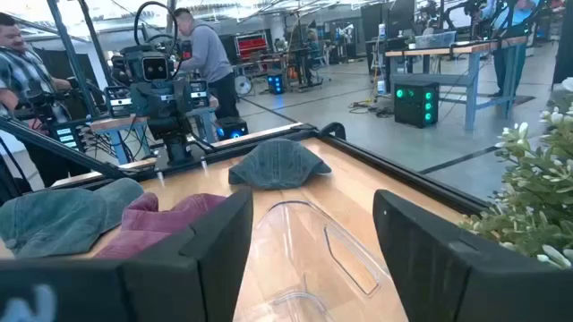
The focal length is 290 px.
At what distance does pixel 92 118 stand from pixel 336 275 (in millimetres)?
1965

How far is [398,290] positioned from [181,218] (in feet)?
1.231

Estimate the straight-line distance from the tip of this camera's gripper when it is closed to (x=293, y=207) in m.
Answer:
0.382

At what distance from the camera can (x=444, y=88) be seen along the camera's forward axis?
3.717m

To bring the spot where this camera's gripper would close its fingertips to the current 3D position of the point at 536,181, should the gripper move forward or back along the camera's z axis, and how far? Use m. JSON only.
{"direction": "forward", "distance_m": 0.049}

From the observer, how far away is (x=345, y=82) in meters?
5.259

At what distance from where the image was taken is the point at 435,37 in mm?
3360

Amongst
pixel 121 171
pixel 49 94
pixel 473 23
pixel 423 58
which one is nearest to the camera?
pixel 121 171

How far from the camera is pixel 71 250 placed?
449 millimetres

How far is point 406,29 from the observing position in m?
3.655

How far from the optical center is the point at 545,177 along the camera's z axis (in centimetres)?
14.8

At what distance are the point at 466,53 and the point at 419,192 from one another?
3.399 m

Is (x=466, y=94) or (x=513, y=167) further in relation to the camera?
(x=466, y=94)

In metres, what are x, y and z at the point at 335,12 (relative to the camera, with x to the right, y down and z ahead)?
(0.803, -2.481, 4.830)

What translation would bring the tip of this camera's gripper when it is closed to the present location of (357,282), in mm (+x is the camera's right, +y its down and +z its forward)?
(68, 116, 213)

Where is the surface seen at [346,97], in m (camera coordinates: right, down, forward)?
(1.038, -1.116, 5.049)

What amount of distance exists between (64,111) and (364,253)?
2160 millimetres

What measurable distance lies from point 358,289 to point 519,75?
4346 mm

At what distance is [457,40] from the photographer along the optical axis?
327.6cm

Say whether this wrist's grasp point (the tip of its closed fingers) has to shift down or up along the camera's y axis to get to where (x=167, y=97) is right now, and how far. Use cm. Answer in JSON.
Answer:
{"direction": "up", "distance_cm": 14.4}

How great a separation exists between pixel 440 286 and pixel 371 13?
4.804 meters

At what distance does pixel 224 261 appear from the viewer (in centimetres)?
7.4

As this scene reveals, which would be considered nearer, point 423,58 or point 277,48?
point 423,58

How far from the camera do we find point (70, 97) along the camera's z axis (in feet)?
6.128

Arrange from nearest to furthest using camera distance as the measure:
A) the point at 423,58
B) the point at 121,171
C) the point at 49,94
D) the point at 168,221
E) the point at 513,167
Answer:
the point at 513,167 → the point at 168,221 → the point at 121,171 → the point at 49,94 → the point at 423,58

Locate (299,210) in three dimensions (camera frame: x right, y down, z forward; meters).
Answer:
(0.020, 0.081, 0.476)

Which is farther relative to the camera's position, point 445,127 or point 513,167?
point 445,127
